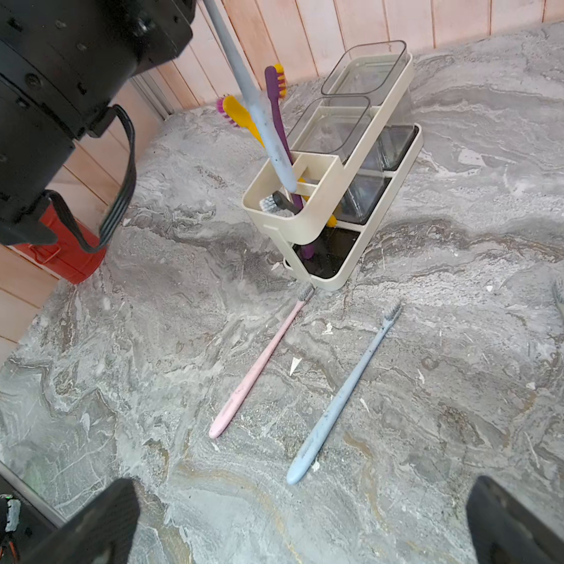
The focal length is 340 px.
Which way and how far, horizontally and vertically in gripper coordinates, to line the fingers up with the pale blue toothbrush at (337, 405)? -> right 2.8 cm, down 13.3 cm
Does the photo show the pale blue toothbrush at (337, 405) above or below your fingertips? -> above
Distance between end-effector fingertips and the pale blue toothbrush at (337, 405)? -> 22.7 cm
